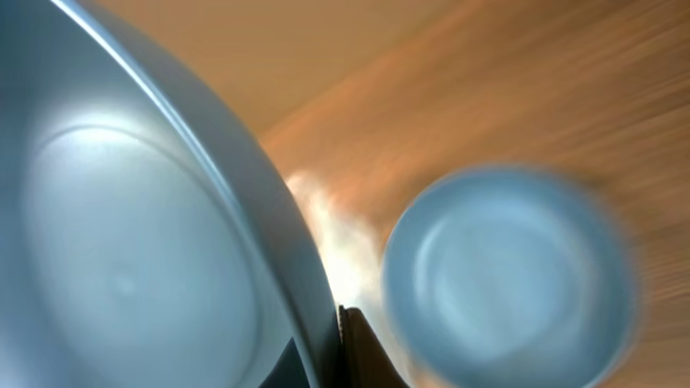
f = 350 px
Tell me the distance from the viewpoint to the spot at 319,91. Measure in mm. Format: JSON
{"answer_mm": 530}
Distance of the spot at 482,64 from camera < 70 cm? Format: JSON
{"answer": true}
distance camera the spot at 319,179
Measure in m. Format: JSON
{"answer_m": 0.487}
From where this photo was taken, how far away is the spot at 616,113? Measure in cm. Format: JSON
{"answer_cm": 31.5}
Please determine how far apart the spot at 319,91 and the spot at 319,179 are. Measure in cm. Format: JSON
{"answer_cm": 14.2}
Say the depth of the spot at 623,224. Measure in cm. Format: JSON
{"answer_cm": 29.3}
